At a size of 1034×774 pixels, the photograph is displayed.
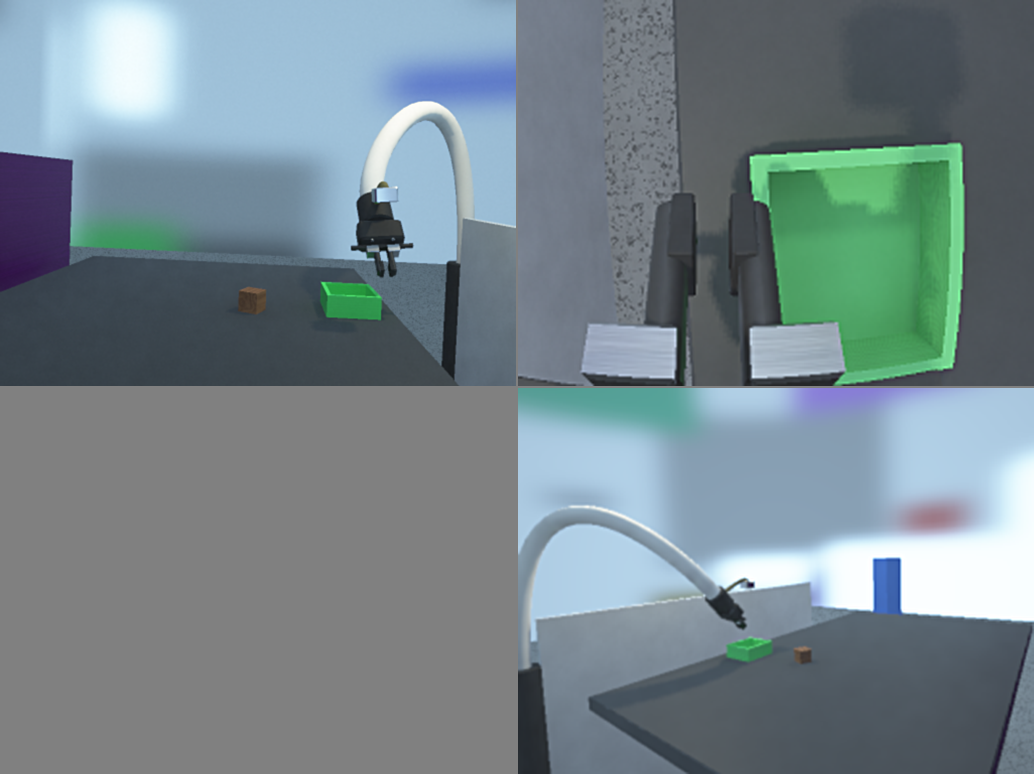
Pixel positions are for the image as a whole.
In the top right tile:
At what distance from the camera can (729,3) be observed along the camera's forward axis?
177 millimetres

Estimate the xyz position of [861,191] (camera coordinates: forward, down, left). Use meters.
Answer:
(0.184, 0.000, -0.039)

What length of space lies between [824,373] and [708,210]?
11.8cm

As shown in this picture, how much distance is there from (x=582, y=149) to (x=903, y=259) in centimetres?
64.1

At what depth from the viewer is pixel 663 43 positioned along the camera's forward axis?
77.7 cm

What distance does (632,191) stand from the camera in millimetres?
795

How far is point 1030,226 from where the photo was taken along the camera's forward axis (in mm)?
195

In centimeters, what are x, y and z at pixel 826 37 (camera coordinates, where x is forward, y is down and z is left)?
(18.1, -7.3, -2.5)

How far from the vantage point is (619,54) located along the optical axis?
30.42 inches

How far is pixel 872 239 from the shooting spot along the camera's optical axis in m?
0.186

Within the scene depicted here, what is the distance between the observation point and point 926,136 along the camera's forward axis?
187 millimetres

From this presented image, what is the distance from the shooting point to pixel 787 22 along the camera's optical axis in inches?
7.07
